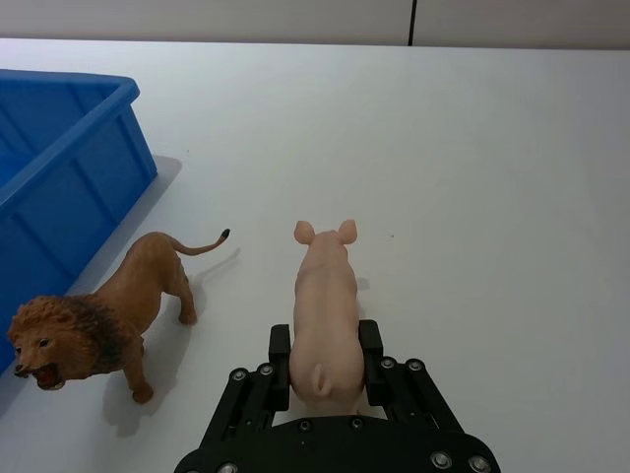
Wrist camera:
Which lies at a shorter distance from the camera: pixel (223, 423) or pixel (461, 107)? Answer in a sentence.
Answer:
When pixel (223, 423) and pixel (461, 107) are compared by distance to the camera, the closer is pixel (223, 423).
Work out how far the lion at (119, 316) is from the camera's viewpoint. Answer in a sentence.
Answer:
Seen from the camera, the lion at (119, 316) lies at a depth of 16 centimeters.
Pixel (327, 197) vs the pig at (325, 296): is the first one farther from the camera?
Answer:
yes
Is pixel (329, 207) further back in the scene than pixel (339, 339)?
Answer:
yes
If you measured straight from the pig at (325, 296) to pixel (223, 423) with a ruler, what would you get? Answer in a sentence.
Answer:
The distance of the pig at (325, 296) from pixel (223, 423) is about 6 centimeters.
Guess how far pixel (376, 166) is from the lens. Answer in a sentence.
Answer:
Pixel (376, 166) sits 29 centimeters from the camera.
